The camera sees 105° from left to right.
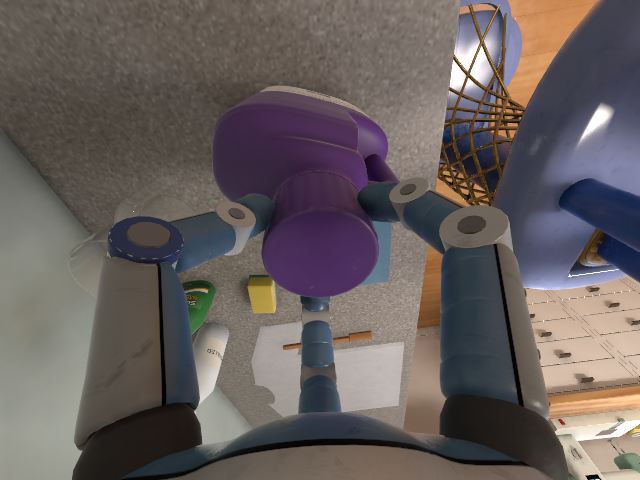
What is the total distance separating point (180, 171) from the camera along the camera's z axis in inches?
15.13

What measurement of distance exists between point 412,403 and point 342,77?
2089 millimetres

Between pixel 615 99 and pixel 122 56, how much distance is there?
1.935 ft

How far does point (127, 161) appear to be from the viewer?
1.219ft

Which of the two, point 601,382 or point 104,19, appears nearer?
point 104,19

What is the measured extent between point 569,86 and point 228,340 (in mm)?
786

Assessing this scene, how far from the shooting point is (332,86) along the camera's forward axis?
32.9cm

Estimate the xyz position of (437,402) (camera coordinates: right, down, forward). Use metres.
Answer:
(0.829, 1.147, 1.745)

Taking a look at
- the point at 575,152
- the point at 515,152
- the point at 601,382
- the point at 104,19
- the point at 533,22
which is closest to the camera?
the point at 104,19

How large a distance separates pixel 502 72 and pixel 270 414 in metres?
1.458

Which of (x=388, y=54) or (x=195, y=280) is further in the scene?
(x=195, y=280)

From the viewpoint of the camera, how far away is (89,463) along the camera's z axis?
0.126 feet

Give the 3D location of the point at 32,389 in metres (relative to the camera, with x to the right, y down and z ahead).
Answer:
(-0.383, 0.199, 0.330)

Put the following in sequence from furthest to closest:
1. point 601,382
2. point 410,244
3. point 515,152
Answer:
point 601,382, point 410,244, point 515,152

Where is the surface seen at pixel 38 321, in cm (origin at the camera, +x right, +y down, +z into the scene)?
(-39.5, 11.5, 34.7)

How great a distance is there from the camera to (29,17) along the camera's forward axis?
0.276 meters

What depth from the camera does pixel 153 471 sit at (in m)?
0.036

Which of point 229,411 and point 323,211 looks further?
point 229,411

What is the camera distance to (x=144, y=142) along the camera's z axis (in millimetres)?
357

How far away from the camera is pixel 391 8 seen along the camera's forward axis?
0.943ft

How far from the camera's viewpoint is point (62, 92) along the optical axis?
318 mm

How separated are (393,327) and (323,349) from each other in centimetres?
57.9

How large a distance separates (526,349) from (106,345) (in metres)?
0.083
